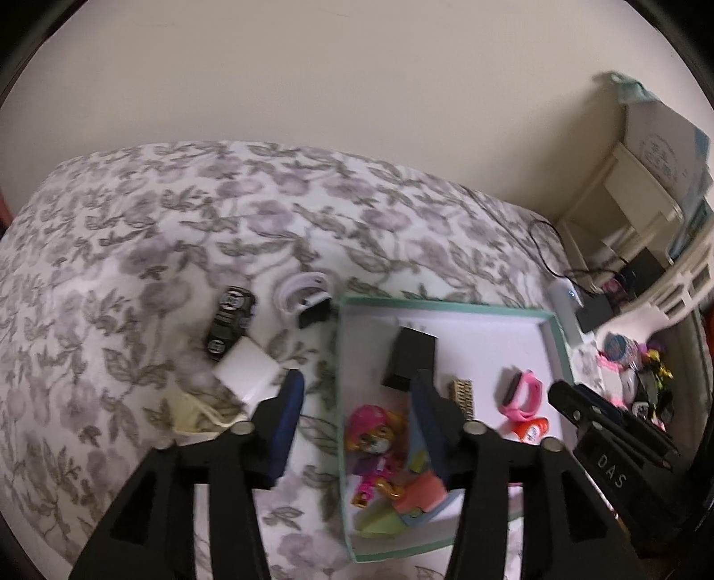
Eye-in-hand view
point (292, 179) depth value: 0.361 m
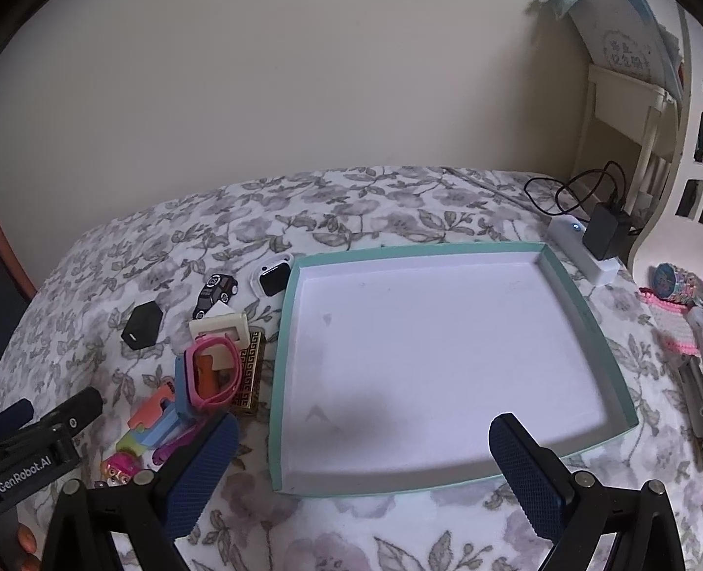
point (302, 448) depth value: 0.202 m
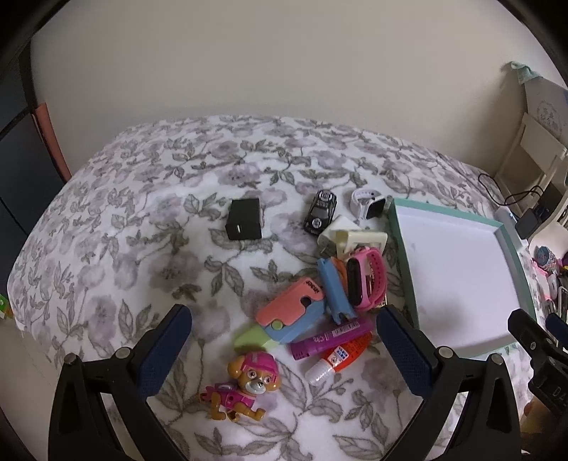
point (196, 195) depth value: 0.322 m
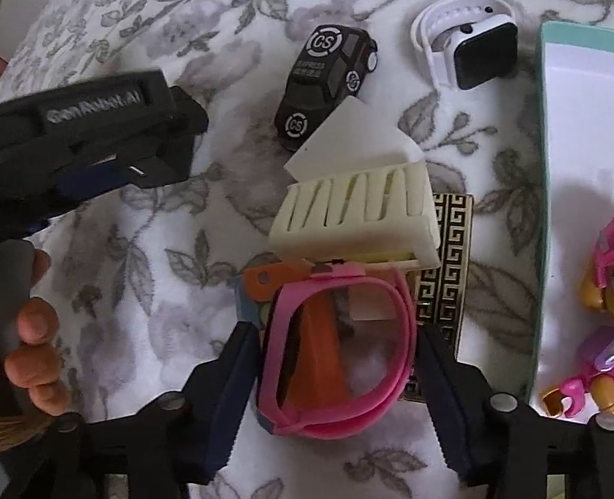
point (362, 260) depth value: 0.120 m
